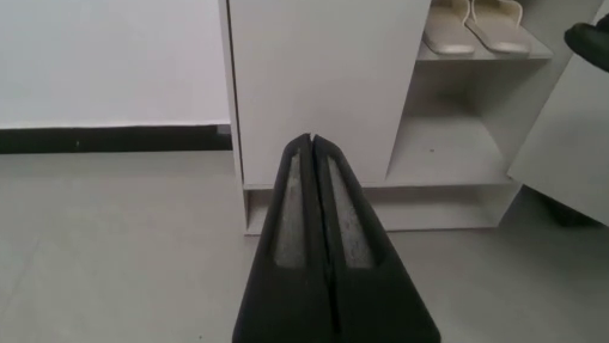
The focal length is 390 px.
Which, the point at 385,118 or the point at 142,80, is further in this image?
the point at 142,80

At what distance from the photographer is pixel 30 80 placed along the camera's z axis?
2.734 ft

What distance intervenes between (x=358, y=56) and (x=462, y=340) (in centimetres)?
52.2

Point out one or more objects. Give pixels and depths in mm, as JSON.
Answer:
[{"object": "bottom shelf", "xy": [449, 148], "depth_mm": 823}]

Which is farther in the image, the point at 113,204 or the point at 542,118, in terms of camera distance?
the point at 113,204

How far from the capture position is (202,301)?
71.9cm

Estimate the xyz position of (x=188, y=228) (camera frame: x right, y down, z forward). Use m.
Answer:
(-0.250, 0.123, 0.833)

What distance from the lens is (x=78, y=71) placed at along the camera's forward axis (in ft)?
2.726

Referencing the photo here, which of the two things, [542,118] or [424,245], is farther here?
[424,245]

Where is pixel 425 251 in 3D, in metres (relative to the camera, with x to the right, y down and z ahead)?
(0.248, 0.165, 0.831)

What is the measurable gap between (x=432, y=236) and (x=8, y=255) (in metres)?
0.878

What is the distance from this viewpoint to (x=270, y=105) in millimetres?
579

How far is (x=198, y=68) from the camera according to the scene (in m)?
0.856

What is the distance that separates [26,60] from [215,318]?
67.5 cm

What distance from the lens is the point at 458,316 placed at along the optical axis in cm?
73.9

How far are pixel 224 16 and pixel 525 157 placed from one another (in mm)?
576

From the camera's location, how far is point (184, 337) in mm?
673

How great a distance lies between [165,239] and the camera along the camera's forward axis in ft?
2.656
